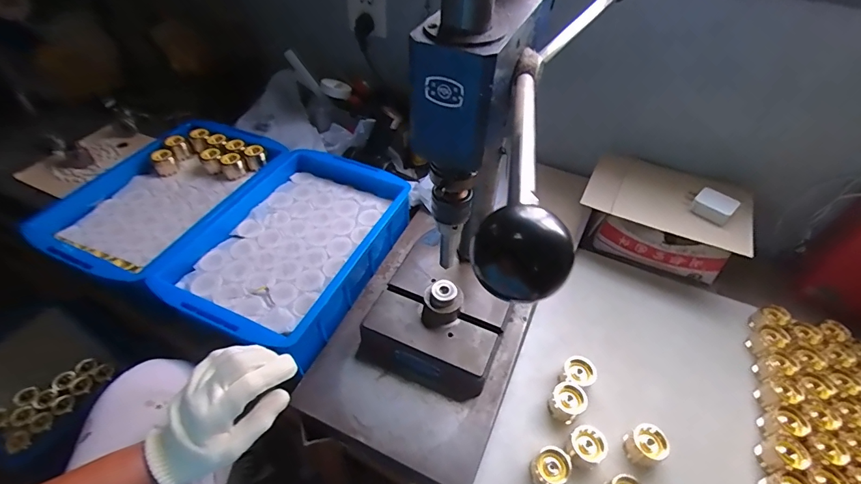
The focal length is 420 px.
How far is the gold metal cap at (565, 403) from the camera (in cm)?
53.6
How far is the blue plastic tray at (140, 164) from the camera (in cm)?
69.0
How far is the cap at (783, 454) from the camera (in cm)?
50.7
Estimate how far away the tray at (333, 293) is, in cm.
65.6
